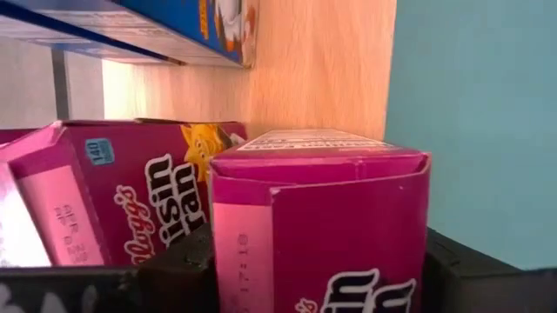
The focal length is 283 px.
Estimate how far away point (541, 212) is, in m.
0.18
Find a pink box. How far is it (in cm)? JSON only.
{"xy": [322, 227], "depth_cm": 5.1}
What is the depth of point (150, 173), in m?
0.09
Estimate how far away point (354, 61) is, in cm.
15.7
